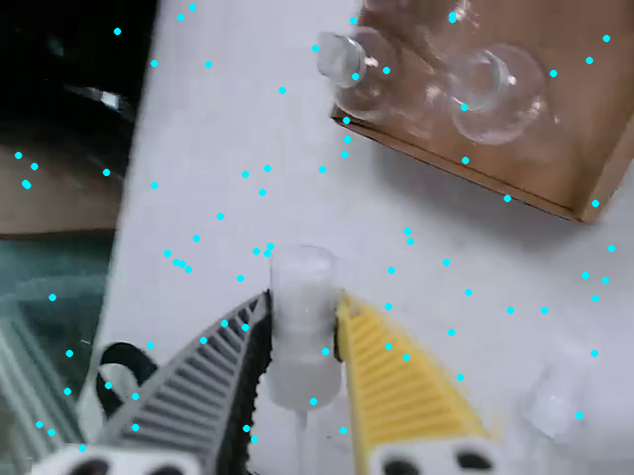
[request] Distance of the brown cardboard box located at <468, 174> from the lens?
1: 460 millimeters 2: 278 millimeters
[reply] 2
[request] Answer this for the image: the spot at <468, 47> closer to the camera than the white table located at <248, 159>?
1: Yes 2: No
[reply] 1
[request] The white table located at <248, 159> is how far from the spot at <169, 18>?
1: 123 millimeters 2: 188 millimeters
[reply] 2
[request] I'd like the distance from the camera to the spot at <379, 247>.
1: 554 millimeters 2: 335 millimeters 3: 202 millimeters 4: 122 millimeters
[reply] 2
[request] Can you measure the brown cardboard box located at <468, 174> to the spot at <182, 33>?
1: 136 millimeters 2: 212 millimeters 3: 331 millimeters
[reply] 3
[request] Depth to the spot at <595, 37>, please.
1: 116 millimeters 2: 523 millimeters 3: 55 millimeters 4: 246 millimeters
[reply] 4
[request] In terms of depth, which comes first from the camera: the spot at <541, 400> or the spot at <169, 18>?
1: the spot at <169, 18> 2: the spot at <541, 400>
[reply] 2
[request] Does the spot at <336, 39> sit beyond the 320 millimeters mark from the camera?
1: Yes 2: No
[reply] 2
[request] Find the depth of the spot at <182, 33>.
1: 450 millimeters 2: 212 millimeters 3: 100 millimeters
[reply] 1
